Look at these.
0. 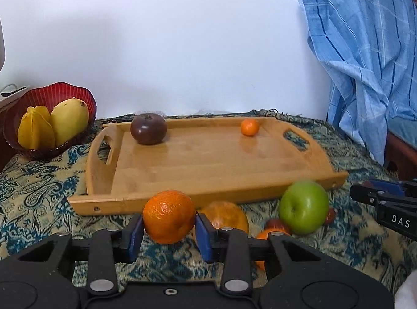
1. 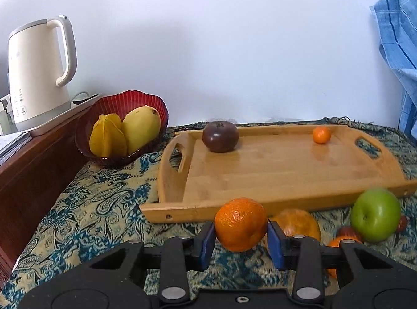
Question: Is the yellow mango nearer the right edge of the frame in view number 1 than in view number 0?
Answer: Yes

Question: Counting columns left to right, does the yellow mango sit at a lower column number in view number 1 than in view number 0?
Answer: No

